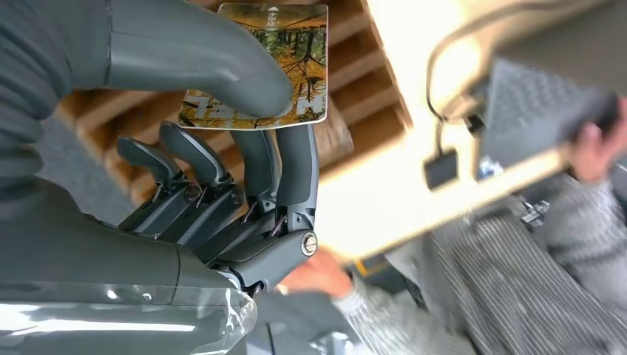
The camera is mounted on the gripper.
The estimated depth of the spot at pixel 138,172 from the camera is 28 centimeters.
